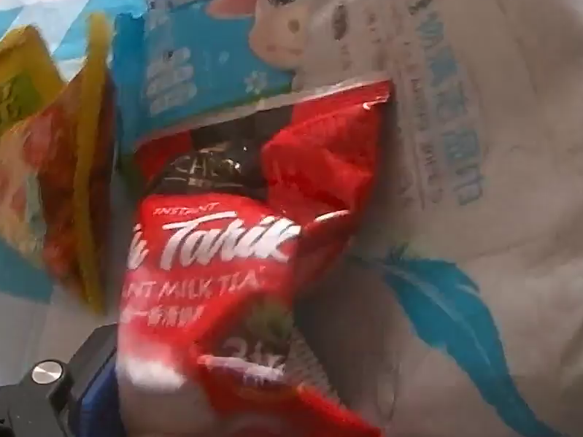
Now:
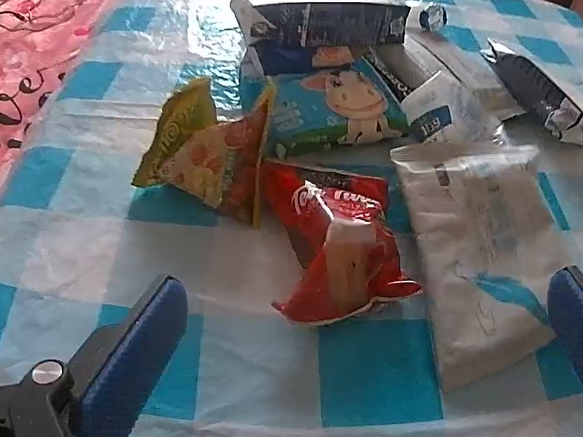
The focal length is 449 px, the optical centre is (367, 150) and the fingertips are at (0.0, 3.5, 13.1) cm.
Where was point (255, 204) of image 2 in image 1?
[85, 270]
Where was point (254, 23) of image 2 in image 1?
out of view
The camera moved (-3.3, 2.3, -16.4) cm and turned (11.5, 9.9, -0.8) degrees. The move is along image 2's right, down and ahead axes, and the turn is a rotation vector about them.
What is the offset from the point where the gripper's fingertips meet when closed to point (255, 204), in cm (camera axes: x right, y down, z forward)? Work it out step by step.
Match in image 1: (85, 270)
Lens distortion: too large to triangulate
Depth ≈ 24.4 cm
Right of the camera = (x − centre x) × depth ÷ focal length = (255 − 367) × 24.4 ÷ 449 = -6.1 cm
Down from the camera = (y − centre y) × depth ÷ focal length = (204 − 150) × 24.4 ÷ 449 = 2.9 cm
From the fingertips = (right, down, depth) − fingertips = (-6.1, 2.9, 24.4) − (0.0, 3.5, 13.1) = (-6.1, -0.6, 11.3) cm
Between the fingers? no
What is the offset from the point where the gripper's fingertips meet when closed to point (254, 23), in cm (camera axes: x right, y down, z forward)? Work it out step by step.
Match in image 1: out of view, so can't triangulate
Depth ≈ 29.6 cm
Right of the camera ≈ -7.8 cm
Down from the camera ≈ -8.8 cm
From the fingertips = (right, down, depth) − fingertips = (-7.8, -8.8, 29.6) − (0.0, 3.5, 13.1) = (-7.8, -12.3, 16.5) cm
Between the fingers? no
